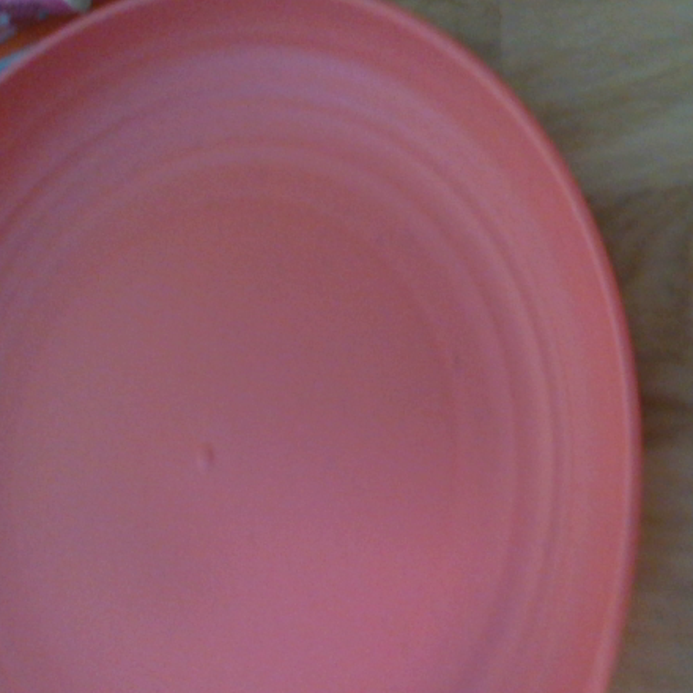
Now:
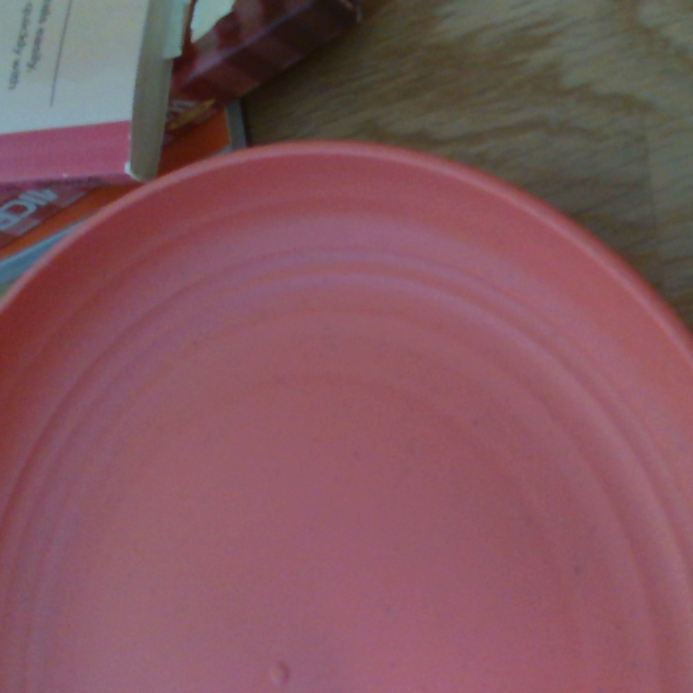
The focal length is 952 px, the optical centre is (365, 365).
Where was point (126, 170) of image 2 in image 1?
out of view
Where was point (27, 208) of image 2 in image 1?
out of view
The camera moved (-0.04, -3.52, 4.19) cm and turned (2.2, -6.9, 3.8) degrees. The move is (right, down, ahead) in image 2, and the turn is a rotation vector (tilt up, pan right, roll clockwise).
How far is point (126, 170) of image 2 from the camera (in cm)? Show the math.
Match in image 1: out of view, so can't triangulate
Depth ≈ 20.3 cm
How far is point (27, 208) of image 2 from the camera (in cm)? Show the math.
Match in image 1: out of view, so can't triangulate
Depth ≈ 23.6 cm
